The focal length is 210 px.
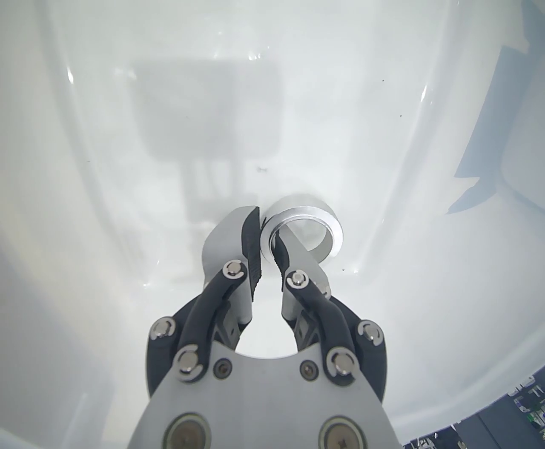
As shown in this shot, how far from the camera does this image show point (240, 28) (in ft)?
0.258

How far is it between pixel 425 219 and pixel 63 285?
0.872 feet

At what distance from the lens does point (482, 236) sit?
175mm

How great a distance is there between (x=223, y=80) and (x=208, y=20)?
0.022 metres

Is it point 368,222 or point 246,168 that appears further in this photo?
point 368,222

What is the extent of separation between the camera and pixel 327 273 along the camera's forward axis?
162 millimetres

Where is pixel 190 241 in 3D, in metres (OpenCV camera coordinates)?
(-0.048, 0.009, 0.129)

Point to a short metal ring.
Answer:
(334, 237)

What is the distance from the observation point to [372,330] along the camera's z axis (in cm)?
7.4

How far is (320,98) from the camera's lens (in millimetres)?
97

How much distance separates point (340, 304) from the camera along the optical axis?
8.5 cm

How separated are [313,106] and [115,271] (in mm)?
158

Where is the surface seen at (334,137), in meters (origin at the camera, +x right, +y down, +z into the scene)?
(0.037, -0.048, 0.107)

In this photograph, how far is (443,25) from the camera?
0.085 m

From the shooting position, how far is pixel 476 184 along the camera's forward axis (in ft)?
0.454

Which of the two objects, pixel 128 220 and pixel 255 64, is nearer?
pixel 255 64

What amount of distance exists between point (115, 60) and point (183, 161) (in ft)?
0.158

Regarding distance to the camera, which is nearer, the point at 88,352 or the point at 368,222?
the point at 368,222
